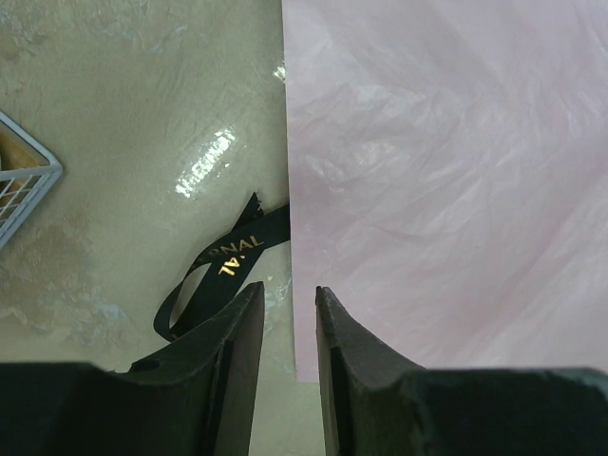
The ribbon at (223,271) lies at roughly 25.0 cm from the camera.
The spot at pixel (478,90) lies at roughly 21.3 cm from the camera.
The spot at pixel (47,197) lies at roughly 23.1 cm from the camera.
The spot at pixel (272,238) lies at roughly 24.0 cm from the camera.
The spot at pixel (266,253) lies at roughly 24.8 cm from the camera.
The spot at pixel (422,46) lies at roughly 20.4 cm from the camera.
